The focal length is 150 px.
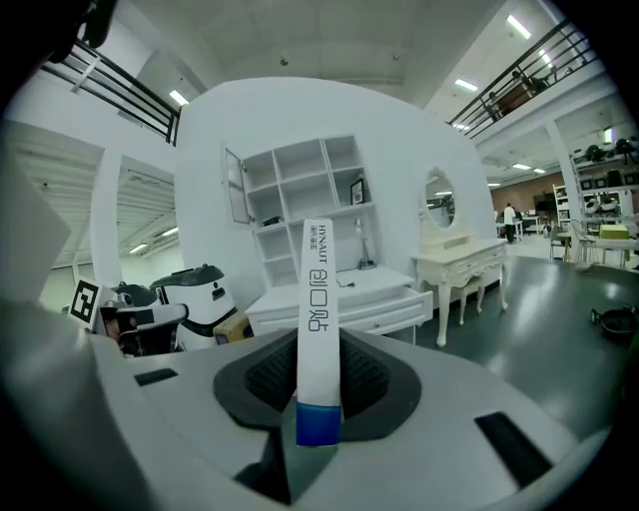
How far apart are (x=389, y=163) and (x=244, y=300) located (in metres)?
2.02

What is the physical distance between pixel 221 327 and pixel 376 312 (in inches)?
35.41

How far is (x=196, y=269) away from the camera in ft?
3.20

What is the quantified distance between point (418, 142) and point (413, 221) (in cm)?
90.9

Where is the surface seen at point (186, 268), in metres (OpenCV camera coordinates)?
(-1.574, 0.177, 1.449)

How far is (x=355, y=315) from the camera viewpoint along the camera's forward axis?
0.62 m

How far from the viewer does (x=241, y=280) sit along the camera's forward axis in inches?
55.99

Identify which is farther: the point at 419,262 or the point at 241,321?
the point at 419,262

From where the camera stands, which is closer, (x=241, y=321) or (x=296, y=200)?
(x=241, y=321)

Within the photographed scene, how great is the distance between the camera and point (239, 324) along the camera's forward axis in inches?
33.18

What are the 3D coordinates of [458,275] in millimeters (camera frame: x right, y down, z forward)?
(1100, 172, 926)

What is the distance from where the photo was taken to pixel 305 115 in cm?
122.6

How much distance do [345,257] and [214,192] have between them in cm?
152.9

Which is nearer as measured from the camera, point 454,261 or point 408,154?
point 454,261

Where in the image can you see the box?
(318,320)

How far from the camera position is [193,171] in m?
1.33

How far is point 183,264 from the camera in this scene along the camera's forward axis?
144.9 cm

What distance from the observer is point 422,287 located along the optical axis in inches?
51.79
